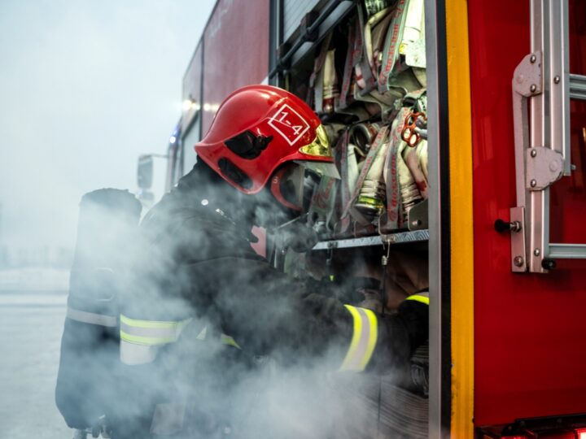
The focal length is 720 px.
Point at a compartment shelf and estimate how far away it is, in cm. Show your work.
Pixel: (374, 240)
Opposite edges: (312, 249), (428, 235)
Size in pixels = sqrt((428 - 312)^2 + (249 - 235)^2) = 117 px
Real size: about 26.3 cm
Distance from the camera = focal length * real size / size in pixels = 720 * 26.3 / 117 = 161.8 cm
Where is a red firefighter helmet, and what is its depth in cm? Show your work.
Pixel: (263, 137)
Opposite edges: (194, 147), (323, 128)
Size in pixels = sqrt((323 - 194)^2 + (147 - 128)^2) = 130 px
Real size: about 29.8 cm
Distance from the camera = focal length * real size / size in pixels = 720 * 29.8 / 130 = 165.0 cm
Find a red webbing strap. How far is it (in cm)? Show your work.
Pixel: (393, 174)
Opposite edges: (391, 229), (403, 107)
Size in pixels = sqrt((403 - 391)^2 + (229 - 107)^2) = 123 px
Real size: about 29.3 cm
Distance from the camera = focal length * real size / size in pixels = 720 * 29.3 / 123 = 171.5 cm
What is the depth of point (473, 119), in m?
1.192
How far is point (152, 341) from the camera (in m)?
1.426
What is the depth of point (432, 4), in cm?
122.1
